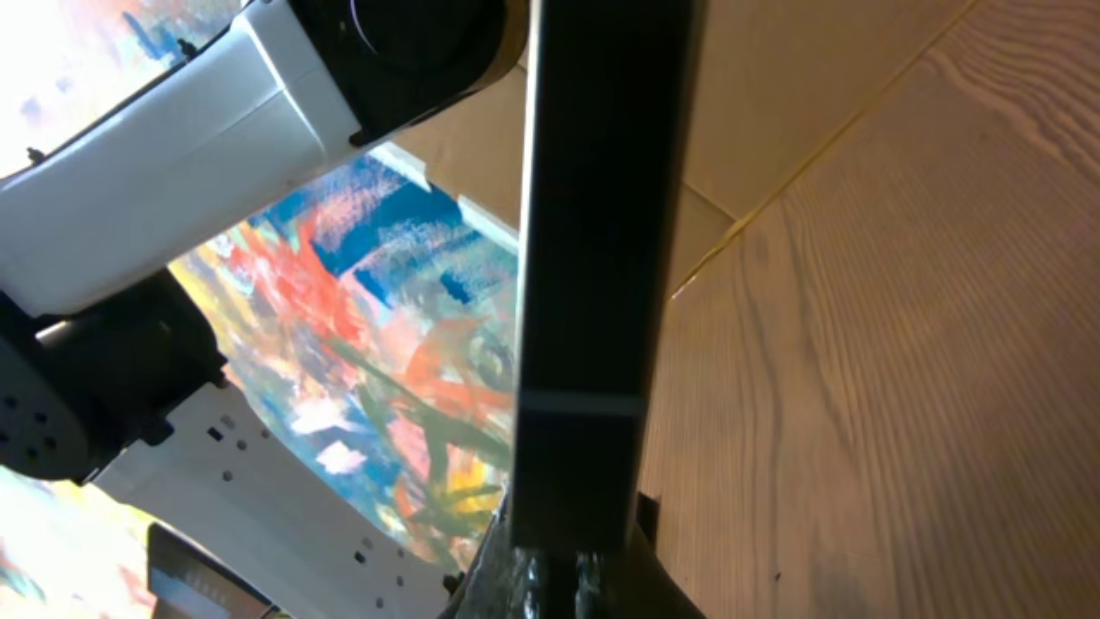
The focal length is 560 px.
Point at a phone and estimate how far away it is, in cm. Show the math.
Pixel: (593, 258)
Edge pixels: (521, 270), (665, 279)
Span in pixels = √((665 − 521)² + (279 − 270)²) = 144 px
Real span ≈ 1.2 cm
Distance from the camera = focal length × real span ÷ span in pixels = 560 × 1.2 ÷ 144 = 4.7 cm
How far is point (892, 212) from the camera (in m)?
0.45
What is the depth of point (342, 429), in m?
1.21
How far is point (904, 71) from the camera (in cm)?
57.3
